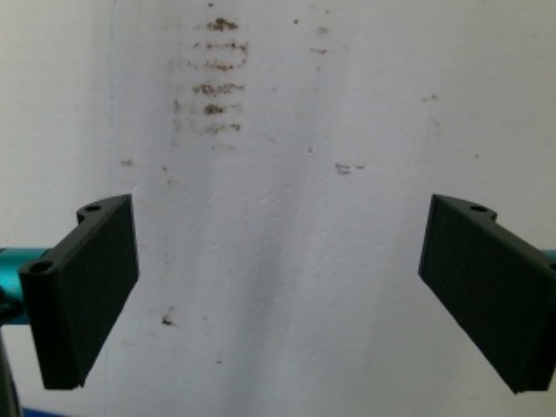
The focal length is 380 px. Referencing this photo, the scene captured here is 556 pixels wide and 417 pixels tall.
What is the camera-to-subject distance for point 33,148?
0.704ft

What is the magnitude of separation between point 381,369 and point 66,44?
0.269m

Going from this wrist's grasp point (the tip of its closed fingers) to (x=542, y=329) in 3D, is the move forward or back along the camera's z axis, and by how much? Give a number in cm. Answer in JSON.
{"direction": "back", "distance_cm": 4.1}

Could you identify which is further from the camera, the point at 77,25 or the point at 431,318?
the point at 431,318

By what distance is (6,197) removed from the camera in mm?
221

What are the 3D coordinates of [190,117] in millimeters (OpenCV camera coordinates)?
(-50, -52, 210)

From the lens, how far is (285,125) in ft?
0.692

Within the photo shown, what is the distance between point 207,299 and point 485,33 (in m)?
0.212

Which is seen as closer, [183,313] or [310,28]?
[310,28]

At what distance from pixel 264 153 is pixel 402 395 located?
175 mm

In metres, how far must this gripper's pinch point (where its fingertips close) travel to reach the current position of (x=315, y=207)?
0.108

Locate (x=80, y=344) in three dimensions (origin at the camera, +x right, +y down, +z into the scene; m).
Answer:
(-0.039, 0.027, 0.072)

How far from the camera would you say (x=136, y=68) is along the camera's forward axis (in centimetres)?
20.5

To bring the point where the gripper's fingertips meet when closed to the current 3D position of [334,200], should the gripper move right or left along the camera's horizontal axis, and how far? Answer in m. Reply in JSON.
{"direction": "right", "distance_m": 0.032}

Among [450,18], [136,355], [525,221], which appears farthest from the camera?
[136,355]

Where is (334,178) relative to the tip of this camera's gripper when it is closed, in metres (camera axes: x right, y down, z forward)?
(0.031, -0.025, 0.102)

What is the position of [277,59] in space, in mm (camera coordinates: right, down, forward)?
(-1, -80, 204)

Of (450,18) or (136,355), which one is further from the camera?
(136,355)

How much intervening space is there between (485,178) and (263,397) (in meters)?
0.189

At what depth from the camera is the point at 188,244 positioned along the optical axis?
22.5 centimetres

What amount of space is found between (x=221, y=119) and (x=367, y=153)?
8.4cm

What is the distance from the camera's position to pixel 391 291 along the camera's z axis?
23.0 cm

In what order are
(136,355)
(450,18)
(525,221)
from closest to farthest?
(450,18) < (525,221) < (136,355)

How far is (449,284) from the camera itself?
9.9 cm

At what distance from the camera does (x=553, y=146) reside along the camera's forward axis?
0.697ft

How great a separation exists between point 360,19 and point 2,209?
0.782 feet

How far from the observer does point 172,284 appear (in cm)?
23.1
